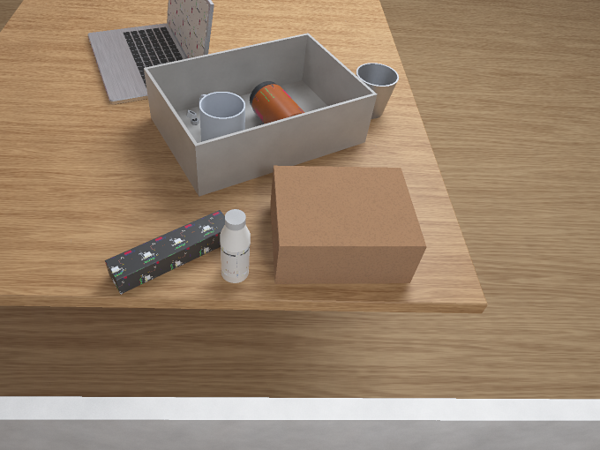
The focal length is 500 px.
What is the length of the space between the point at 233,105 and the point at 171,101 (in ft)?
0.498

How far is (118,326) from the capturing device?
4.674ft

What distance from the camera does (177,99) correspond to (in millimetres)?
1043

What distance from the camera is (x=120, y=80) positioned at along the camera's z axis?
1.106 m

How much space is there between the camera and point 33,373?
1.307 meters

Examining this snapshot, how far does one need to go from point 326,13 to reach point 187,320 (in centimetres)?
98.7

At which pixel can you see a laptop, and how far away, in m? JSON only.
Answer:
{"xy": [155, 41], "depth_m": 1.231}

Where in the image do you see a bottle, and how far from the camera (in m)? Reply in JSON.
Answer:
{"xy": [235, 247], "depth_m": 0.724}

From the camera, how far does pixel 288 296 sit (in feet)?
2.577

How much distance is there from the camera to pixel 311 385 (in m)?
1.371

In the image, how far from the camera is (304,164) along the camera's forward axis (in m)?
0.996

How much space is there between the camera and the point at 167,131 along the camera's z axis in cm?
95.8

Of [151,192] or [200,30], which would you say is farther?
[200,30]

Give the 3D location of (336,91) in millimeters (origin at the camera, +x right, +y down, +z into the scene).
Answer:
(79, -291, 1081)

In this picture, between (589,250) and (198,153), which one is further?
(589,250)

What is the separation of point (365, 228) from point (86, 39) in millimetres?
924

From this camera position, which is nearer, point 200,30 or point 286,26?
point 200,30

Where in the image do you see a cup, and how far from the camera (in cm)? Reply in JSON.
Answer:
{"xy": [378, 78], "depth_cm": 111.8}

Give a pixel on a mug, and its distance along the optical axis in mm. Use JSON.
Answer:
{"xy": [221, 108], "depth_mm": 992}

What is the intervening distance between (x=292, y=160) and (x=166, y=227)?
282mm

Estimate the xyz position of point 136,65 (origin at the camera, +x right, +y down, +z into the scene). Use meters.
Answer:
(-0.386, -0.376, 1.151)
